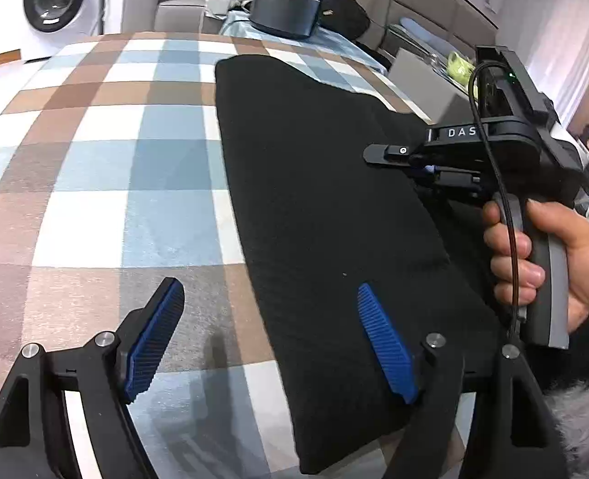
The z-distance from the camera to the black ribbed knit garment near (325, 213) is 206 millimeters.
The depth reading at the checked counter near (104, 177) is 188 millimeters.
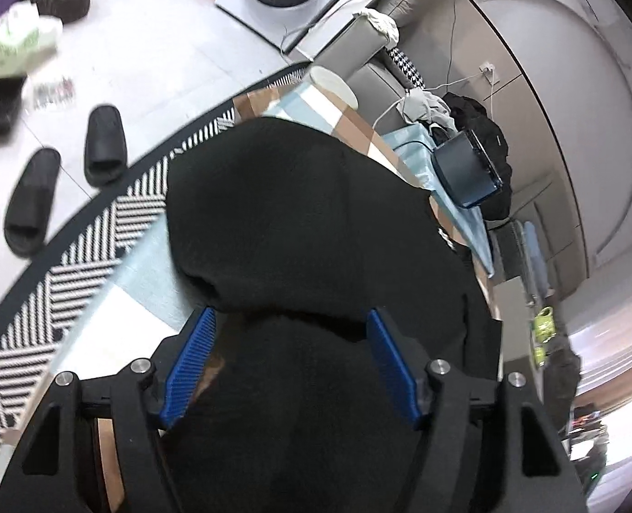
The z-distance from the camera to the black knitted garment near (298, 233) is 227 millimeters.
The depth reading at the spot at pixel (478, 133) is 1379 millimeters.
